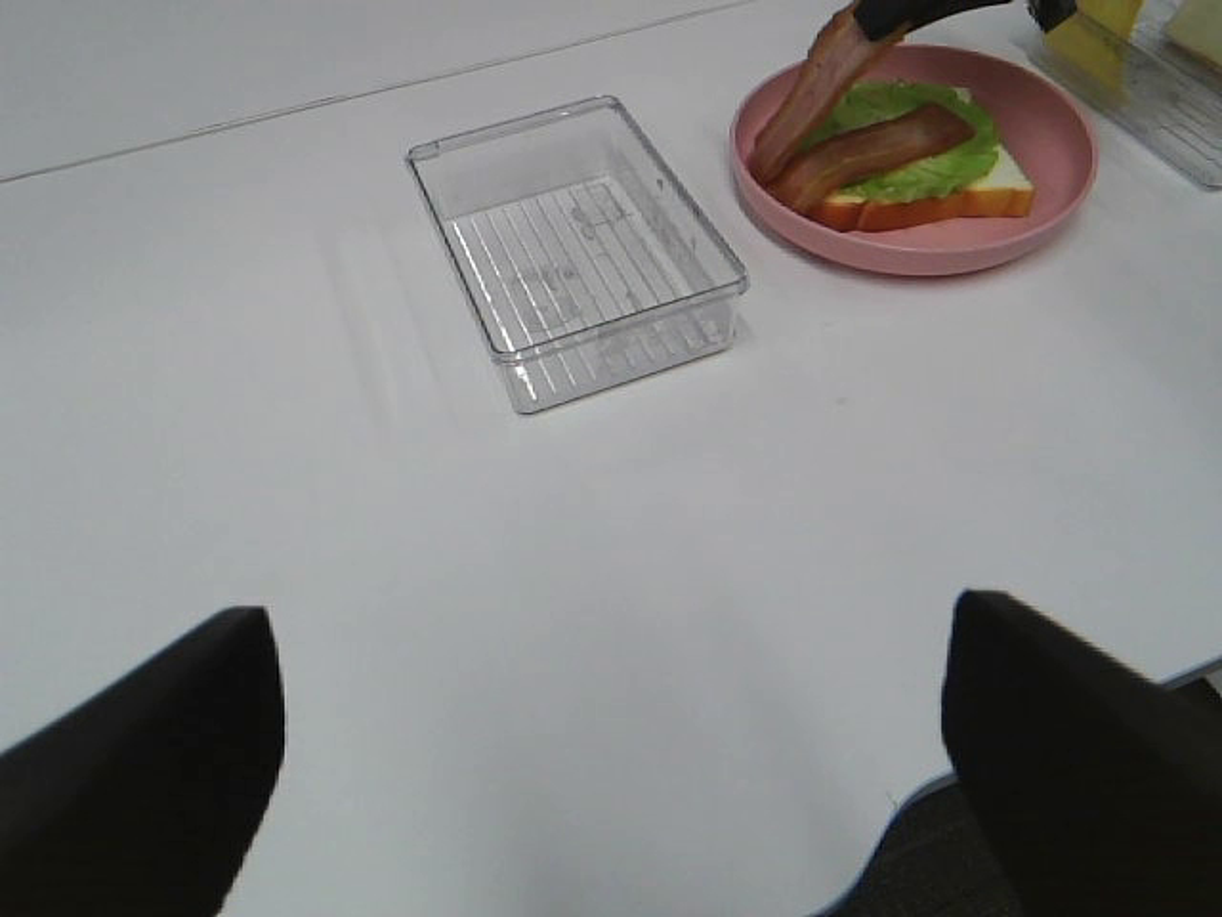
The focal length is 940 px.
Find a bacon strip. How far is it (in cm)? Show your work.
Location: (860, 153)
Edges: (776, 196), (953, 114)
Apparent span = sqrt((953 - 776)^2 + (196 - 114)^2) = 195 px
Physical span ≈ 11.9 cm
Depth = focal length * physical span / apparent span = 940 * 11.9 / 195 = 57.4 cm
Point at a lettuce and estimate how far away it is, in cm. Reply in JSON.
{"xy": [936, 176], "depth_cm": 54.3}
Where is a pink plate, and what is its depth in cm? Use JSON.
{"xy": [1045, 132], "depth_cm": 57.8}
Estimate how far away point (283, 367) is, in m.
0.51
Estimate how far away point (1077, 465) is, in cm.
43.8
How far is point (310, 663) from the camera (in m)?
0.39
